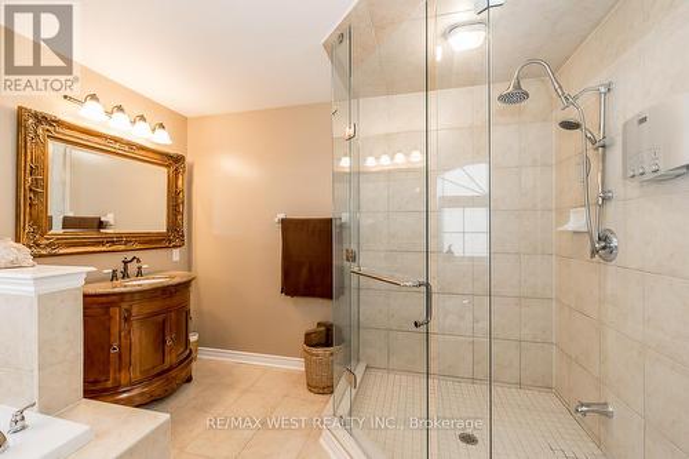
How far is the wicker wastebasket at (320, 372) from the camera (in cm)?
216.6
